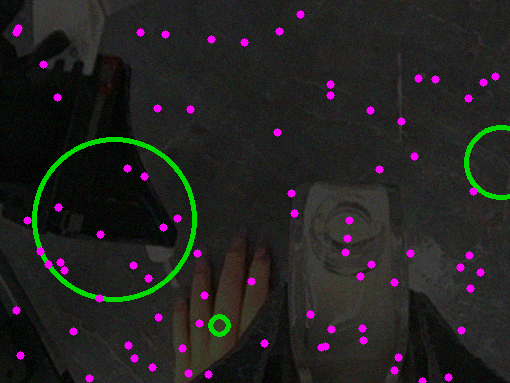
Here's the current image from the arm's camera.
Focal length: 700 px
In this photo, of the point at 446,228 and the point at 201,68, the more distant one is the point at 201,68.
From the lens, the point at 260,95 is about 20.7 in away.
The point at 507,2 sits 18.1 in from the camera.
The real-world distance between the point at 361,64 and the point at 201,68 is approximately 5.1 in.
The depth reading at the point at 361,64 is 19.5 in.
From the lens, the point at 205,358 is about 17.8 in away.
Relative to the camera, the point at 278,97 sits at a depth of 20.4 in.
